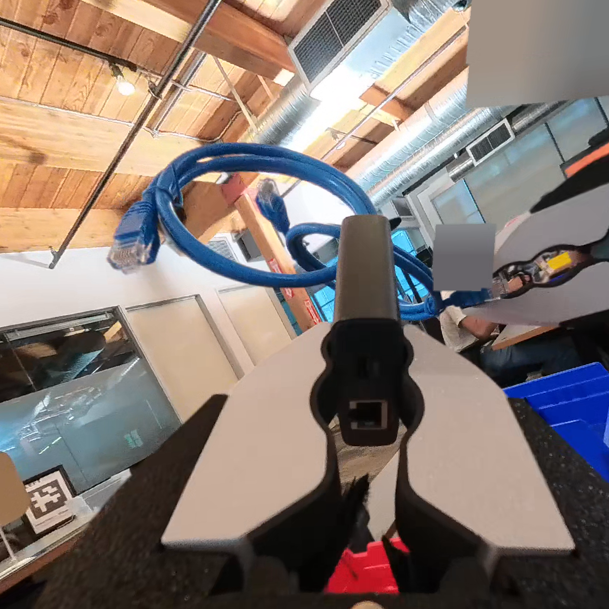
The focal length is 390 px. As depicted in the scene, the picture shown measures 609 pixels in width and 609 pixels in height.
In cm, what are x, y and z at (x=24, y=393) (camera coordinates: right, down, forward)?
(-225.2, 79.2, 352.4)

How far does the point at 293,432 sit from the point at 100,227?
492.9cm

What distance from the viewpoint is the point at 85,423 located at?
3.667m

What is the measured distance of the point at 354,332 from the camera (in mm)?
99

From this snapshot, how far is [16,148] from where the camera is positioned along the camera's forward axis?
9.735 ft

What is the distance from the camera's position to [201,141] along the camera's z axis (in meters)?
4.253

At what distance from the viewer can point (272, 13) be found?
3.280 meters

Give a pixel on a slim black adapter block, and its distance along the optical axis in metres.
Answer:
(364, 275), 0.110 metres

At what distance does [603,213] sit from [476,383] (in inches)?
6.52

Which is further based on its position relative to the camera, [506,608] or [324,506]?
[324,506]

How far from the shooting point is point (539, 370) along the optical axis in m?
1.936

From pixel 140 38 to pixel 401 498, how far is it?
3.619 meters

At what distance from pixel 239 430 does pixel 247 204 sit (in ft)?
14.339

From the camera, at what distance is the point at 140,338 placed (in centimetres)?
434.1

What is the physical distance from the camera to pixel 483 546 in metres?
0.054

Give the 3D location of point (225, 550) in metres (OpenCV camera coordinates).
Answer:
(-0.012, 0.040, 0.060)
